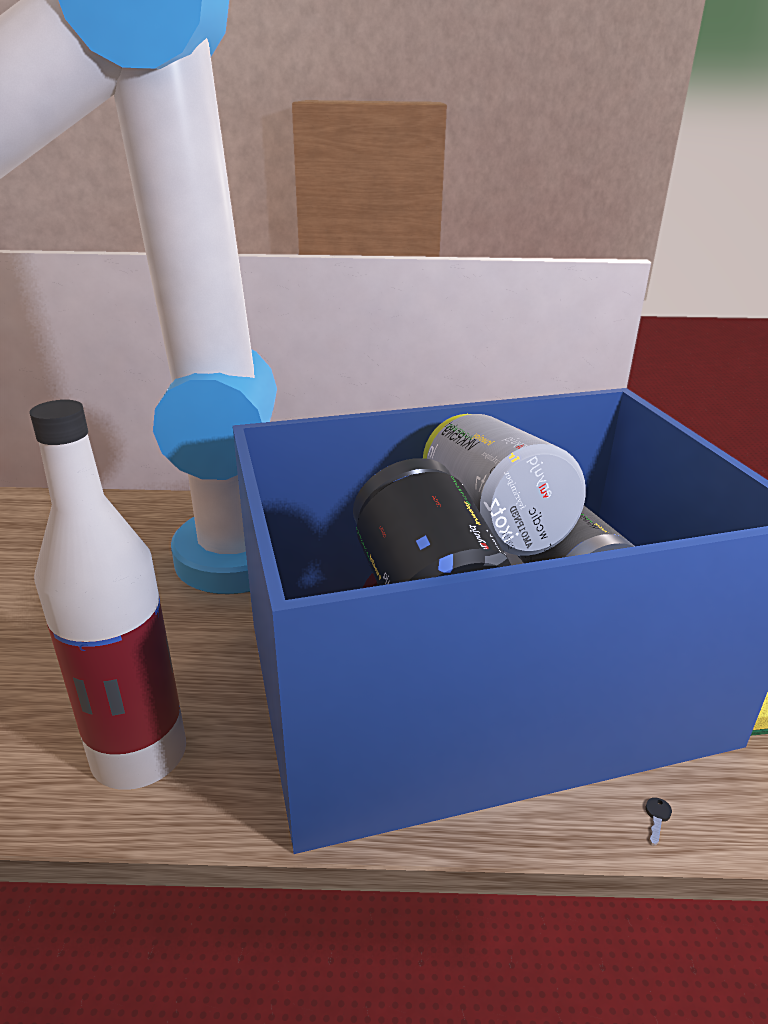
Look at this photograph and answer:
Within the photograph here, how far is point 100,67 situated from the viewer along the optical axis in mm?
537

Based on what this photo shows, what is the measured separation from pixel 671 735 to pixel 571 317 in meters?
0.769

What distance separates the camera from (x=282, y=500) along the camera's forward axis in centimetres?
65.0

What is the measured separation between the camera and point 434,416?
25.51 inches

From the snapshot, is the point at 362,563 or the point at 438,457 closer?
the point at 438,457

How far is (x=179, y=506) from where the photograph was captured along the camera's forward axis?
92.4 cm

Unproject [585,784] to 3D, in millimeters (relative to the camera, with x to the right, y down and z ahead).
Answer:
(159, 214, 560)

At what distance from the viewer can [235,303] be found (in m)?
0.653

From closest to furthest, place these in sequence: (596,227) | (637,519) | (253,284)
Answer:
(637,519)
(253,284)
(596,227)

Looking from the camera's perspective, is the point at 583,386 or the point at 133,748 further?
the point at 583,386

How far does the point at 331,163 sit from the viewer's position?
261.2 cm

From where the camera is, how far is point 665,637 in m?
0.496

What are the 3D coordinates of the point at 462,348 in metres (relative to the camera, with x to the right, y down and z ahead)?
(0.130, -0.270, 1.177)

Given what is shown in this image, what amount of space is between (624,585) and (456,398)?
2.628 feet

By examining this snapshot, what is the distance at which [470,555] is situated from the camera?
16.82 inches

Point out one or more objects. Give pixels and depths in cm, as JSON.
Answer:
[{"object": "bottle", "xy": [104, 614], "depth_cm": 46.8}]

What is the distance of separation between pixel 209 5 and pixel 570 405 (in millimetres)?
440

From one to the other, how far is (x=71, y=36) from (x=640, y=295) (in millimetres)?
878
